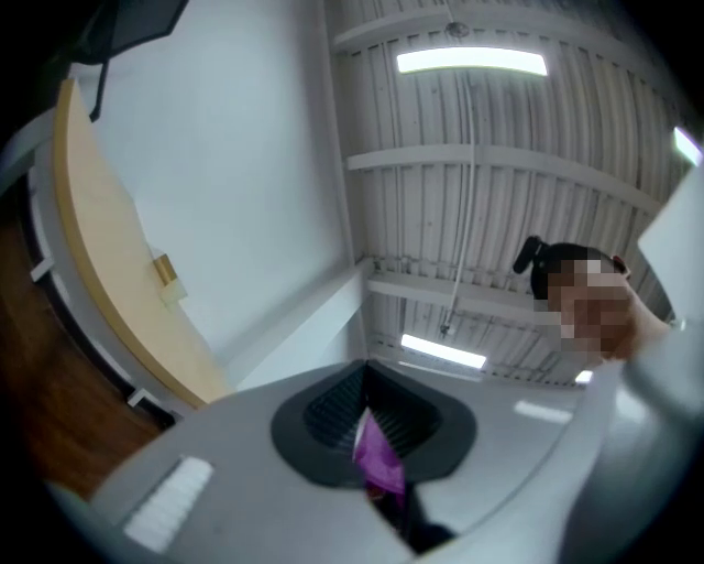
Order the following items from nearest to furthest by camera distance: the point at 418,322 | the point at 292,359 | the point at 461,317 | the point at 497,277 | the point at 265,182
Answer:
the point at 265,182 → the point at 292,359 → the point at 497,277 → the point at 461,317 → the point at 418,322

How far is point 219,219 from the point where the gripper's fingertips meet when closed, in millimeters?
1306

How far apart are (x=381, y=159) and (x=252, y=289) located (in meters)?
1.705

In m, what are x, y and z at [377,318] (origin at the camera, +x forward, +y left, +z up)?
(3.088, -0.348, -0.769)

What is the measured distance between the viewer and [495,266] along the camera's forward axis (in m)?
1.640

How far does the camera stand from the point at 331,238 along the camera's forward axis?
6.230ft

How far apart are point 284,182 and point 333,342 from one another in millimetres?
2093

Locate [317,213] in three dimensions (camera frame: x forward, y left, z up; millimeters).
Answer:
(1630, 440, 682)

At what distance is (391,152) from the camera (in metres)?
1.380

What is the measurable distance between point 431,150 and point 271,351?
2191 mm

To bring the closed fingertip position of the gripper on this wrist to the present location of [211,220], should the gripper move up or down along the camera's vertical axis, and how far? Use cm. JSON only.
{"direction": "up", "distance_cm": 43.3}

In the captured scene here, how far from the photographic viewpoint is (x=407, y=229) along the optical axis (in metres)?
2.005

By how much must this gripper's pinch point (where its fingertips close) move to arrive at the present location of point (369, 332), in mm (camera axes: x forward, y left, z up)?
(3043, -178, -998)

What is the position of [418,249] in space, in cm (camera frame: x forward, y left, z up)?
(206.3, -76.4, 37.7)

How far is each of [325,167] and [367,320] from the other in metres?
2.508

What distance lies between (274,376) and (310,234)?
1352 millimetres

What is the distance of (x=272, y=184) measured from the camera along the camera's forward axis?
114.6 cm

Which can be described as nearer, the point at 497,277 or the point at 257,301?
the point at 257,301

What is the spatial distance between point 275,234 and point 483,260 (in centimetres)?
221.8

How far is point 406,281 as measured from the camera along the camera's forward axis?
2146 mm

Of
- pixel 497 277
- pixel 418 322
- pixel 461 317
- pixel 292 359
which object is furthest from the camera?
pixel 418 322

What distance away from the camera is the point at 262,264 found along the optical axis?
4.051 ft

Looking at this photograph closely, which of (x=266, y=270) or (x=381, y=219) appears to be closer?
(x=266, y=270)

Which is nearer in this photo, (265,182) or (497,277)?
(265,182)

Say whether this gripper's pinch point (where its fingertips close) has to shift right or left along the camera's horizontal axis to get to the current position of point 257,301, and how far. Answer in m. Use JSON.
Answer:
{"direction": "left", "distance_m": 0.852}

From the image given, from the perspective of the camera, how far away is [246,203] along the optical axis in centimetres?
102.3

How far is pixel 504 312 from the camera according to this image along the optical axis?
5.028 feet
